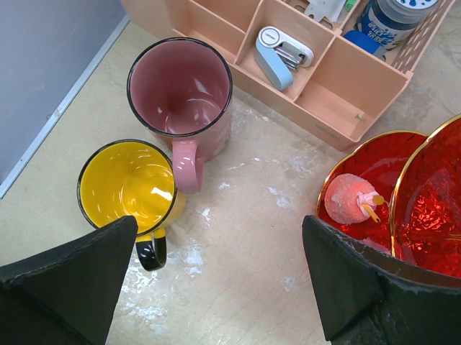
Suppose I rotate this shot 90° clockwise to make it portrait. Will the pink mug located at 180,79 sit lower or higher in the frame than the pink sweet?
higher
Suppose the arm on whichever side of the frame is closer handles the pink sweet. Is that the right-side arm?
yes
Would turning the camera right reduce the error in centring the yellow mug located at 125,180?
no
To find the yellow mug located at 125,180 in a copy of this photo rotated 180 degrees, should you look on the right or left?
right
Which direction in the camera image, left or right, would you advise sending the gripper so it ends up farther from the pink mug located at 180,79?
right
